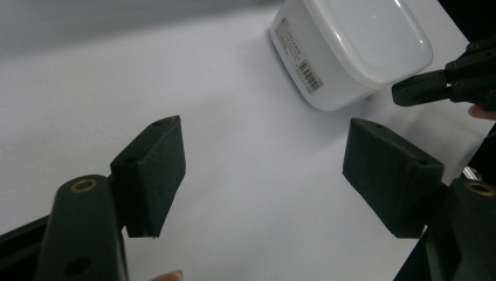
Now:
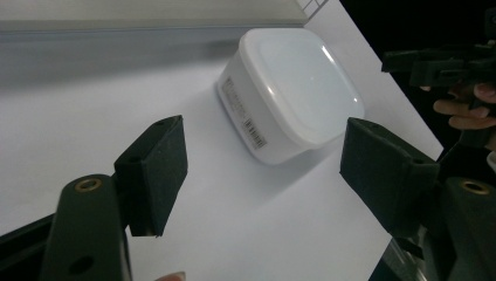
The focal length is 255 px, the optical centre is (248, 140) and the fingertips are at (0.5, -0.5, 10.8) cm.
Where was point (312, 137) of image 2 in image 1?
[376, 75]
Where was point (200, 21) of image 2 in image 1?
out of view
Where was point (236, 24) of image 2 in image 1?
out of view
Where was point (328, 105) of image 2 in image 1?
[391, 44]
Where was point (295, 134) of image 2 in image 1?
[357, 71]
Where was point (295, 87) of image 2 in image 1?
[356, 23]
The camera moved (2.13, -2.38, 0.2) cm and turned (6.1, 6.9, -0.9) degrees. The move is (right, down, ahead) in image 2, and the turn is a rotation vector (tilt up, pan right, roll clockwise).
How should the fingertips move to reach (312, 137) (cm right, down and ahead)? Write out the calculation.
Same point in image 1: (376, 75)
Lens distortion: small
Without the rotation = (376, 75) rotated by (-6.1, -6.9, 0.9) degrees = (338, 107)
Shift in y = 107 - 137 = -30 px
Pixels from centre = 107 - 140 = -33 px
Depth = (focal length * move down - pixels from centre * move ahead) / shift = (255 * (-2.38) - (-33) * 0.2) / (-30) = (-606.9 - (-6.6)) / (-30) = -600.3 / (-30) = 20.0 cm
Right of the camera = (x - centre x) * depth / focal length = (312 - 248) * 20.0 / 255 = 5.0 cm
Down from the camera = (y - centre y) * depth / focal length = (137 - 140) * 20.0 / 255 = -0.2 cm
From the fingertips = (right, down, depth) - fingertips = (5.0, -0.2, 20.0) - (0.5, -0.5, 10.8) = (4.5, 0.3, 9.2) cm
Is that point where the fingertips would close? no
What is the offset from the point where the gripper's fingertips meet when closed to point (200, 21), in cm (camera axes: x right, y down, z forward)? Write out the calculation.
Same point in image 1: out of view, so can't triangulate
Depth by eye: about 26.2 cm
Right of the camera = (x - centre x) * depth / focal length = (200 - 248) * 26.2 / 255 = -4.9 cm
Down from the camera = (y - centre y) * depth / focal length = (21 - 140) * 26.2 / 255 = -12.2 cm
From the fingertips = (right, down, depth) - fingertips = (-4.9, -12.2, 26.2) - (0.5, -0.5, 10.8) = (-5.4, -11.7, 15.4) cm
Is that point where the fingertips would close? no
